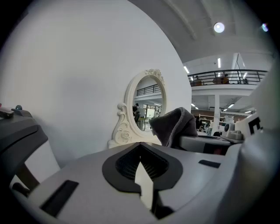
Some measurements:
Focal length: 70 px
- Work out how far pixel (161,52) is from the camera's viewpoint. Answer in mm. Digits only.
= 725
- Work out how far pixel (153,78) is from the camera's viewpoint. Answer in mm. Digits only.
= 662
- Work out how far pixel (163,119) is from the camera's viewpoint. Answer in mm. Digits only.
= 138
